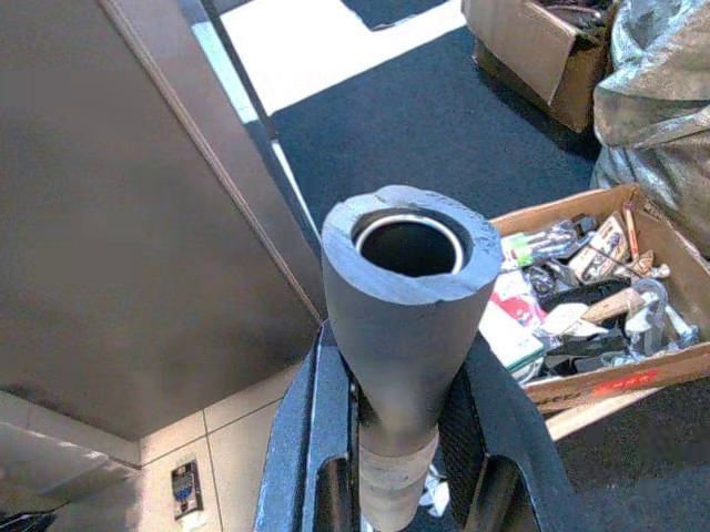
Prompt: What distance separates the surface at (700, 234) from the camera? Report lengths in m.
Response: 0.809

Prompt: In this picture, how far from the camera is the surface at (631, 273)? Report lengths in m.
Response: 0.826

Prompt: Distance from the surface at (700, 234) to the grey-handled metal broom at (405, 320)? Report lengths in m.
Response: 0.976

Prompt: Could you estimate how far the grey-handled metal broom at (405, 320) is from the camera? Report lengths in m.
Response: 0.061

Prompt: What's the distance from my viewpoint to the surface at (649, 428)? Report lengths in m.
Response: 0.753

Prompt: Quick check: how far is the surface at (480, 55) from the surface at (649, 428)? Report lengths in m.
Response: 1.173

